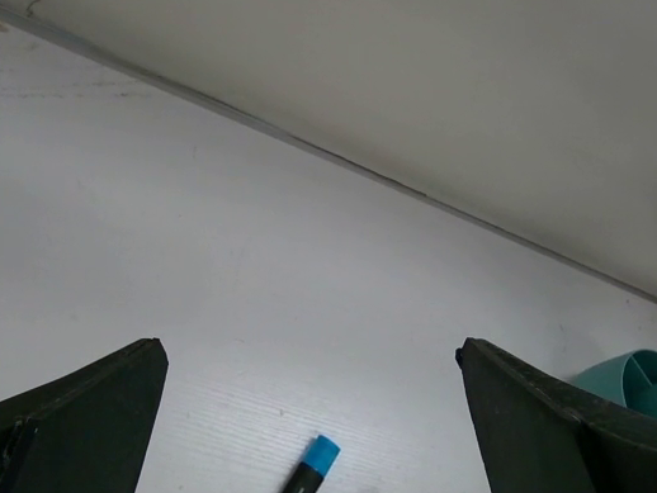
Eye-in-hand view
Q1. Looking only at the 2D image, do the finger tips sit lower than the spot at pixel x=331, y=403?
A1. no

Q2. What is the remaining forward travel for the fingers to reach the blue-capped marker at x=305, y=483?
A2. ~6.7 cm

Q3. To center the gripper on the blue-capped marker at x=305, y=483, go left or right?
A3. left

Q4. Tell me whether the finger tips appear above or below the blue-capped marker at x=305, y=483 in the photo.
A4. above

